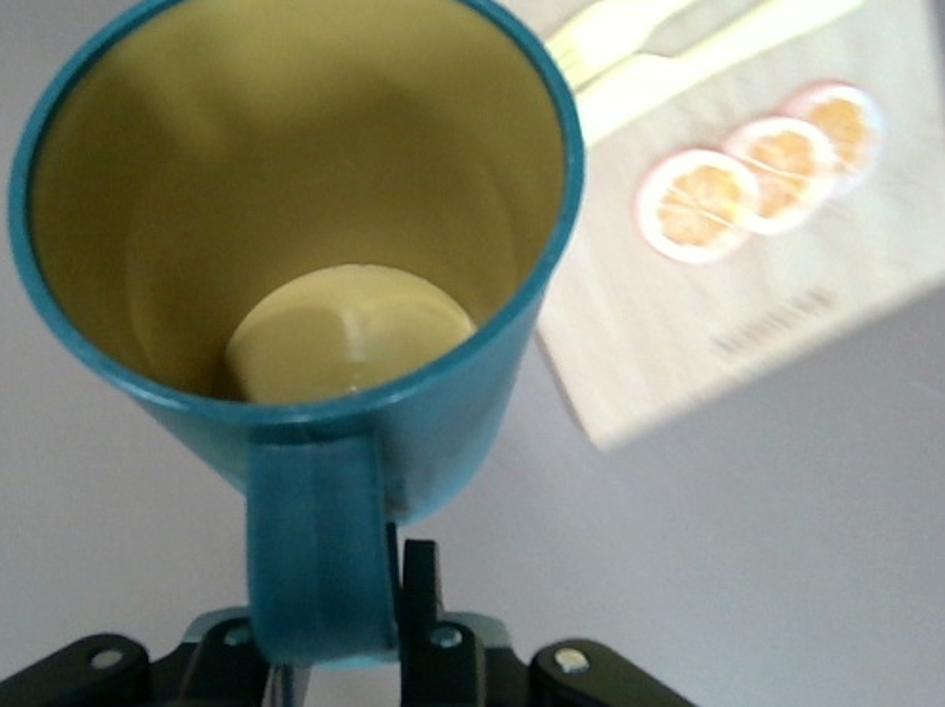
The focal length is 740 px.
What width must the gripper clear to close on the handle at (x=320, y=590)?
0.7 inches
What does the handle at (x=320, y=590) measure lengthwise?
1.1 inches
